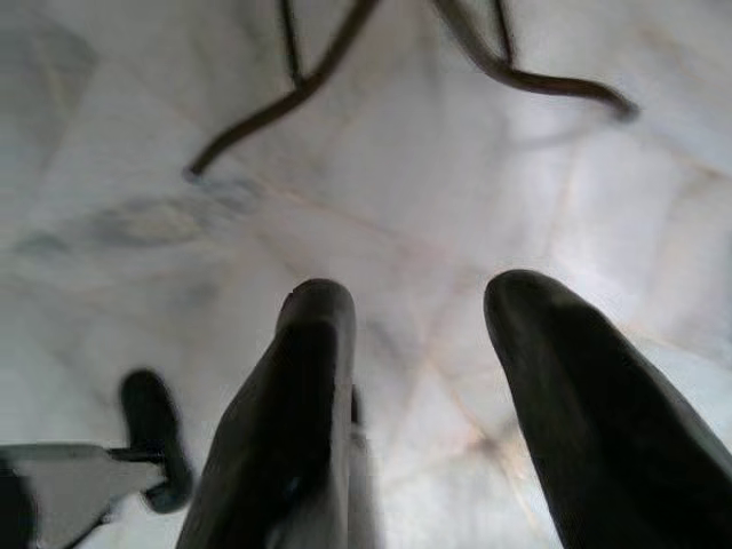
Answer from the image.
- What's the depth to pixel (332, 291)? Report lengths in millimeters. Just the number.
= 91
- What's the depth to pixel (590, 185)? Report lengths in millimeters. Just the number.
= 646
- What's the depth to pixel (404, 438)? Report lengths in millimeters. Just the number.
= 623
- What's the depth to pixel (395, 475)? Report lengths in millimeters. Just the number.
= 619
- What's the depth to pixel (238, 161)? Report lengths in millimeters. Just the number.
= 673
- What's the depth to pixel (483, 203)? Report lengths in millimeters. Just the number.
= 649
